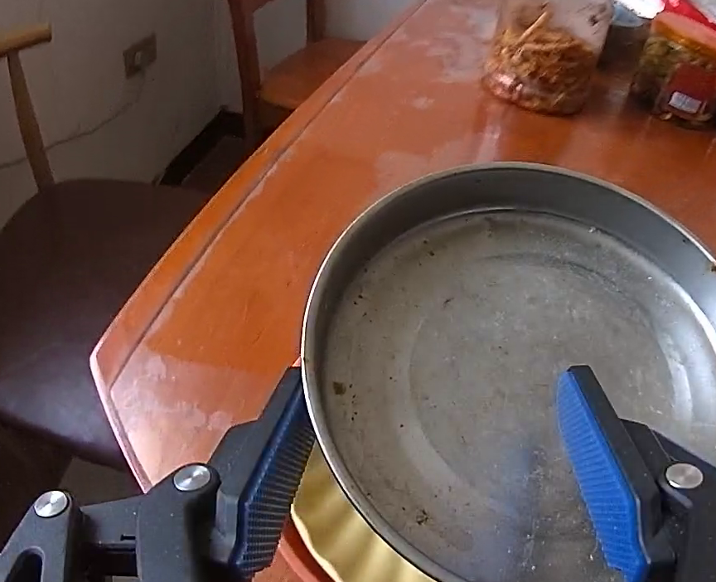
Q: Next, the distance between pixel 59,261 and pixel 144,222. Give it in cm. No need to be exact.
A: They're about 15 centimetres apart.
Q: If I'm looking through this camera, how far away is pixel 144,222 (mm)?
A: Pixel 144,222 sits about 720 millimetres away.
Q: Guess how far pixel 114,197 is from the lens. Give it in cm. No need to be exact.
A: It's roughly 75 centimetres from the lens.
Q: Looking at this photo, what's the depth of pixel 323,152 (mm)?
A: 334 millimetres, roughly.
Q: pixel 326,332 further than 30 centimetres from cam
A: No.
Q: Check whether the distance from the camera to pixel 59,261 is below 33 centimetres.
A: No.
